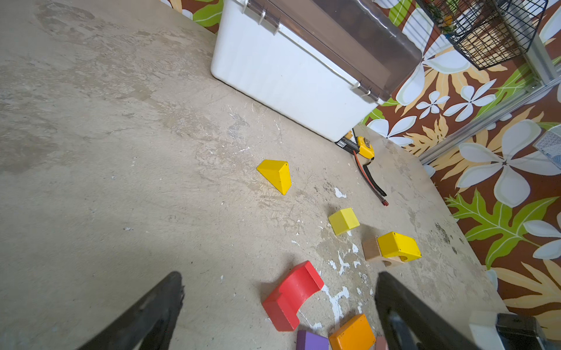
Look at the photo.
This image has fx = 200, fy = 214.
Getting the TCP in line with the red arch at [293, 295] takes 2 centimeters to the right and 12 centimeters down.
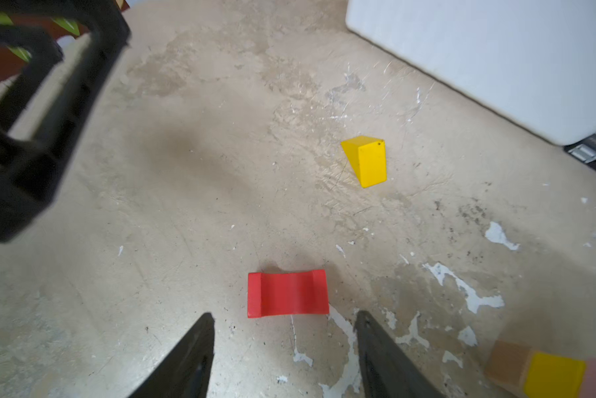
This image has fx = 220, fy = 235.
Getting the TCP in line with the box at [483, 52] takes 22 centimeters to the right and 11 centimeters up.
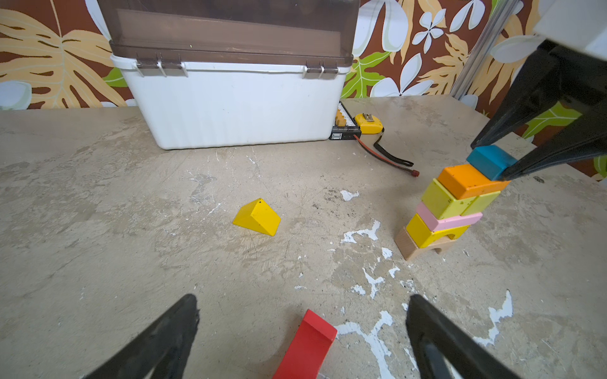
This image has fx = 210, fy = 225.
Getting the TCP in line with the red arch at [308, 341] takes 1 centimeter to the right and 11 centimeters down.
